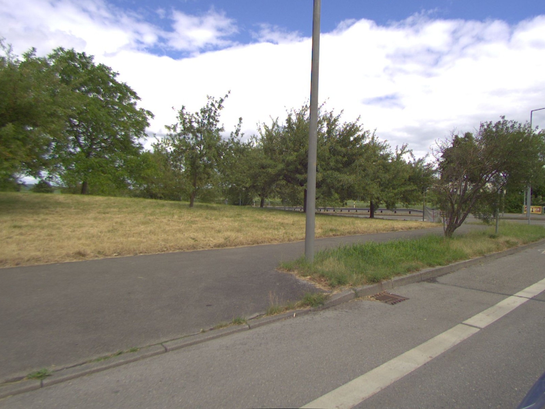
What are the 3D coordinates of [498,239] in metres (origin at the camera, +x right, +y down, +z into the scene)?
(7.35, 1.10, 10.69)

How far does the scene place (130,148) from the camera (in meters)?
24.7

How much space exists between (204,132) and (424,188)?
16371mm

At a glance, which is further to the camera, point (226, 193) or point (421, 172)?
point (226, 193)

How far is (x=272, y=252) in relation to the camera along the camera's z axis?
328 inches

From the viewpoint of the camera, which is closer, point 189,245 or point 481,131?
point 189,245

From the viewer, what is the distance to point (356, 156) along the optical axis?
18.3 m

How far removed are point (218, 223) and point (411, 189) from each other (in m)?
16.9

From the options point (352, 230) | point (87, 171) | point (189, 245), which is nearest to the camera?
point (189, 245)

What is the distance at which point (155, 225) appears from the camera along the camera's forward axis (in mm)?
10341

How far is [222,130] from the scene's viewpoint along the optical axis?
15555 mm

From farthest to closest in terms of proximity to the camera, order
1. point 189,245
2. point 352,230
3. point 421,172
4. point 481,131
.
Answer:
point 421,172
point 352,230
point 481,131
point 189,245

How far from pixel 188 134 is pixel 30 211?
7.19 m

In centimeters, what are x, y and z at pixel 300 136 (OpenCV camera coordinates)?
(156, -366, 1879)

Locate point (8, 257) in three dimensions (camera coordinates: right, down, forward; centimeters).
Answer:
(-498, 97, 664)

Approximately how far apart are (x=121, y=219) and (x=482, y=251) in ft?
34.1

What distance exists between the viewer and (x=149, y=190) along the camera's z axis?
36130 millimetres

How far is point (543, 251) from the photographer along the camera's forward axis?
9967mm

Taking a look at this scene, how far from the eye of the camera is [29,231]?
842 cm

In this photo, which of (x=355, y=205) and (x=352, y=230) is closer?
(x=352, y=230)

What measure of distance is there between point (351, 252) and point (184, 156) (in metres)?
9.73

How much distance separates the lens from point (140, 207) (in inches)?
545

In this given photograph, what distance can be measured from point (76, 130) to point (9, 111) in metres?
14.2
